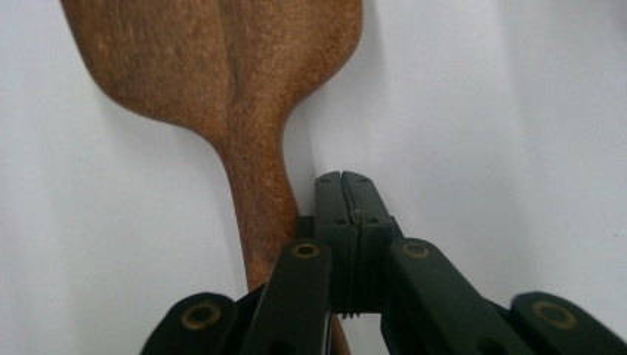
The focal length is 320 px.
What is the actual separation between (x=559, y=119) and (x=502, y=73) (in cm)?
2.7

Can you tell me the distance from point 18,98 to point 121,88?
0.071m

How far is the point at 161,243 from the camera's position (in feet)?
0.399

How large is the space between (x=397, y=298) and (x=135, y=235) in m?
0.101

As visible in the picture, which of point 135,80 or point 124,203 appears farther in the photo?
point 124,203

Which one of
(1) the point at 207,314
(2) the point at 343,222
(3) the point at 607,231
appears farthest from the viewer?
(3) the point at 607,231

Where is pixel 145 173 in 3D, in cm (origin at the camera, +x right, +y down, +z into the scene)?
(-6.4, -0.2, 12.2)

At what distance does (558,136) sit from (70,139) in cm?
18.4

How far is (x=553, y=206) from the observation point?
0.118 metres

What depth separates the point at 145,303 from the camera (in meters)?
0.122

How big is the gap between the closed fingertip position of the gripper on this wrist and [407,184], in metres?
0.028

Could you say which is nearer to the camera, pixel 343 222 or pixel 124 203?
pixel 343 222

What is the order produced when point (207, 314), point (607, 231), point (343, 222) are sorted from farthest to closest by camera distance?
point (607, 231)
point (343, 222)
point (207, 314)

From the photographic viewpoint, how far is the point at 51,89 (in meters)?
0.123

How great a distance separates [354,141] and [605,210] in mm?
96

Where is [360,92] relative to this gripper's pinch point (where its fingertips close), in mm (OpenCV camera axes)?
(9, -40, 8)

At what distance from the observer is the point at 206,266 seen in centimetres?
12.1

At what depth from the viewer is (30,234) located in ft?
0.404

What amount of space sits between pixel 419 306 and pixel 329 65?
0.065 metres

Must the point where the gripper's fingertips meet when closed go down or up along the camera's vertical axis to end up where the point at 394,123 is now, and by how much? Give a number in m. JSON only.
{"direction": "up", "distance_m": 0.029}

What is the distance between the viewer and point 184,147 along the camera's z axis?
122 mm

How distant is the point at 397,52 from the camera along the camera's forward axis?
0.120 m

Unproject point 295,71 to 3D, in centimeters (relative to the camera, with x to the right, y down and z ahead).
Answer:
(-0.5, -2.9, 8.7)

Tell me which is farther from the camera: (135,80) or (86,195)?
(86,195)

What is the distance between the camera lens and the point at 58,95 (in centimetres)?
12.3

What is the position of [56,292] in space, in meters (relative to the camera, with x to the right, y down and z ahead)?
(-0.099, 0.044, 0.123)

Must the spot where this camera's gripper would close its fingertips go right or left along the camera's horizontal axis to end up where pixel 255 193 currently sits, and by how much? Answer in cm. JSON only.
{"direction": "left", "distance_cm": 2.6}
